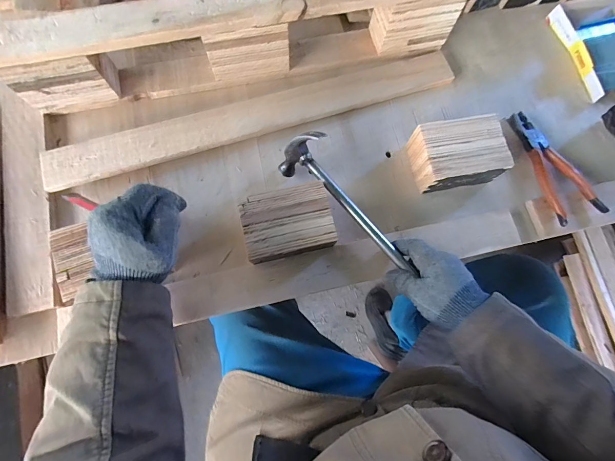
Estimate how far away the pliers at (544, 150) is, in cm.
49.5
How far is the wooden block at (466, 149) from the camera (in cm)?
47.6
